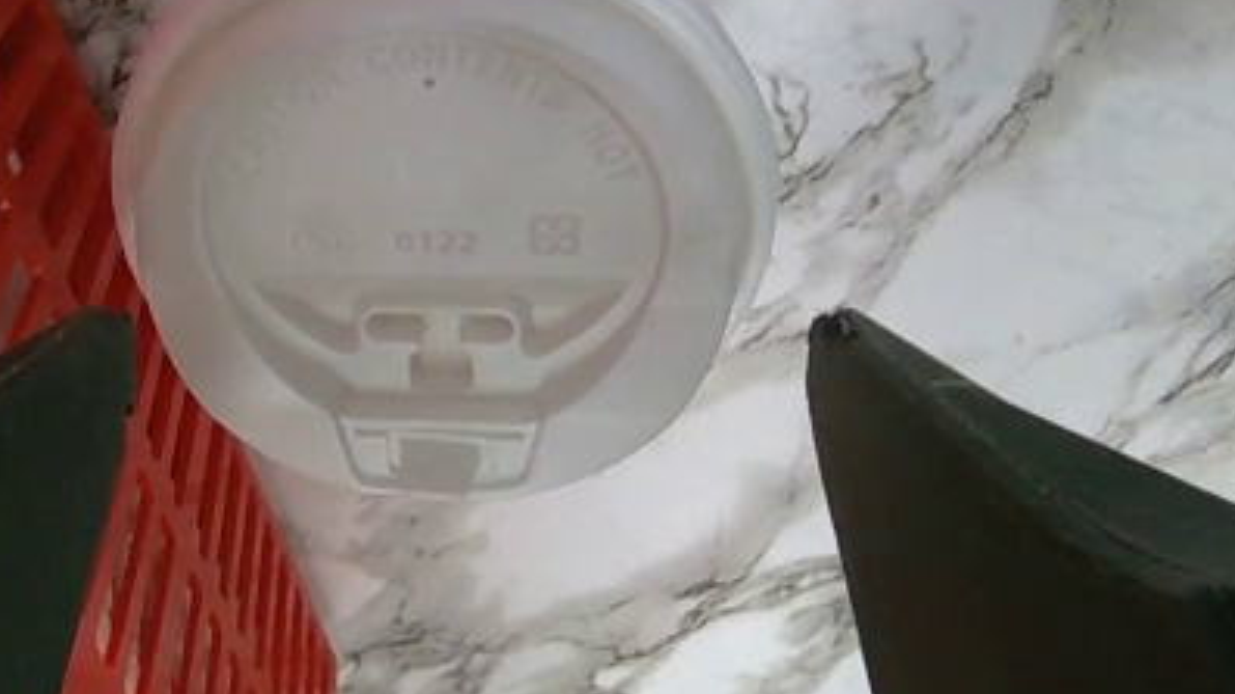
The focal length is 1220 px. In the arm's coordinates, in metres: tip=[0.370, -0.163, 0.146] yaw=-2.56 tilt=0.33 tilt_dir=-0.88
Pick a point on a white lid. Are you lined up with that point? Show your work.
White lid: at (452, 172)
Going straight down, the gripper lands at: (472, 268)
Gap right in the picture ≈ -0.001 m
Gap up in the picture ≈ 0.014 m
Picture right, in the arm's axes = (cos(yaw), sin(yaw)) = (cos(-2.56), sin(-2.56)) = (-0.836, -0.549)
Picture up, in the arm's axes = (-sin(yaw), cos(yaw)) = (0.549, -0.836)
Move = gap right * picture right + gap up * picture up = -0.001 * (-0.836, -0.549) + 0.014 * (0.549, -0.836) = (0.009, -0.011) m
Goal = tip + move = (0.370, -0.163) + (0.009, -0.011) = (0.379, -0.174) m
Length of the move = sqrt(0.009^2 + (-0.011)^2) = 0.014 m
Lined up (within 0.02 m)? 0.014 < 0.02, so yes
